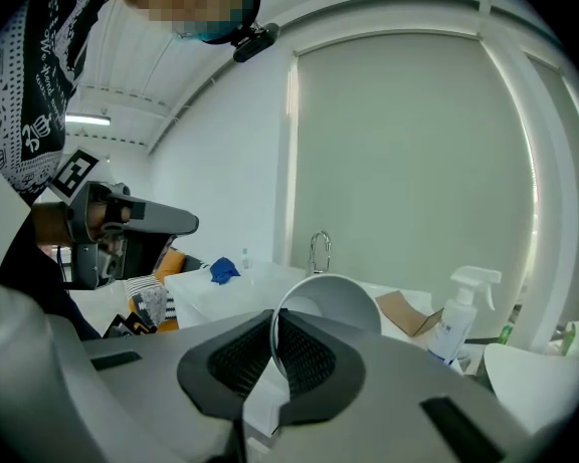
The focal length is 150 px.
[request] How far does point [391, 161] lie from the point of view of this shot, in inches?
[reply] Roughly 27.1 inches.
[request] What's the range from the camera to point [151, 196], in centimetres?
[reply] Roughly 248.8 centimetres.
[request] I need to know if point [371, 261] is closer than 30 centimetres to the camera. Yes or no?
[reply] No.
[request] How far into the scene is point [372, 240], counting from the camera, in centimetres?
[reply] Roughly 75.6 centimetres.
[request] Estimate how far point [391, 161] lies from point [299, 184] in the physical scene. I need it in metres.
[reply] Roughly 0.559 metres.
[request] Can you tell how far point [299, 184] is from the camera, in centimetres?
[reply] Roughly 96.3 centimetres.
